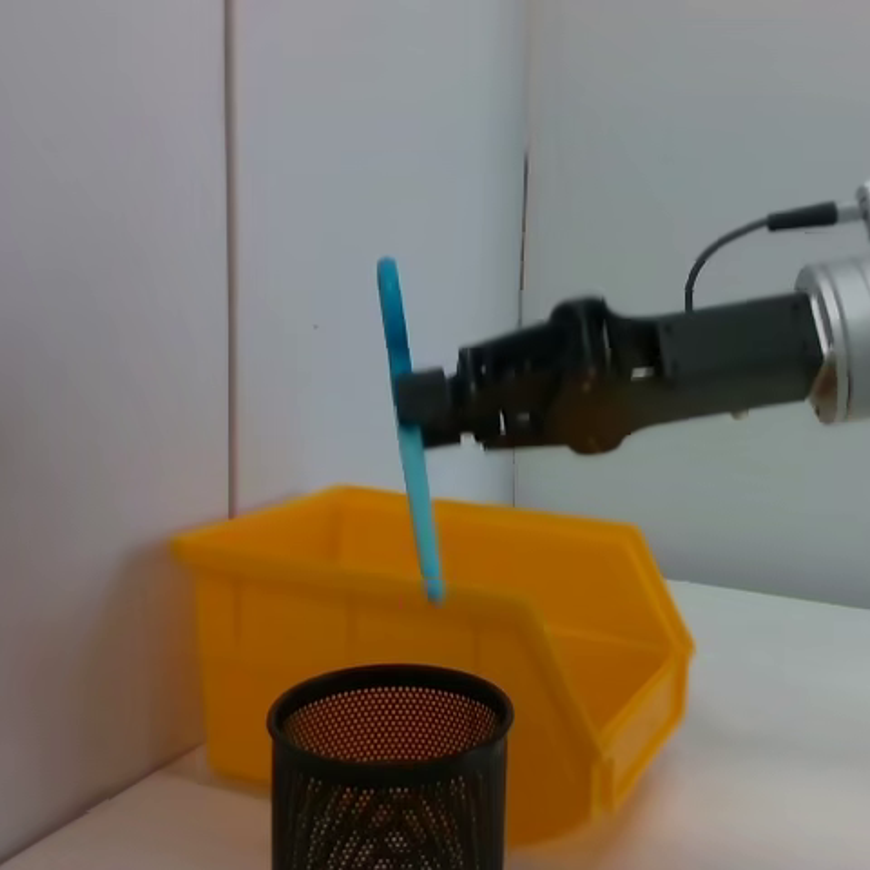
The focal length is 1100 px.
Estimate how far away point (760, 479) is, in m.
0.887
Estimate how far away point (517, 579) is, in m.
0.590
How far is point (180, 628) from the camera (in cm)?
54.7
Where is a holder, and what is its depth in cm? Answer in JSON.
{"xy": [392, 771], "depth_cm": 34.0}
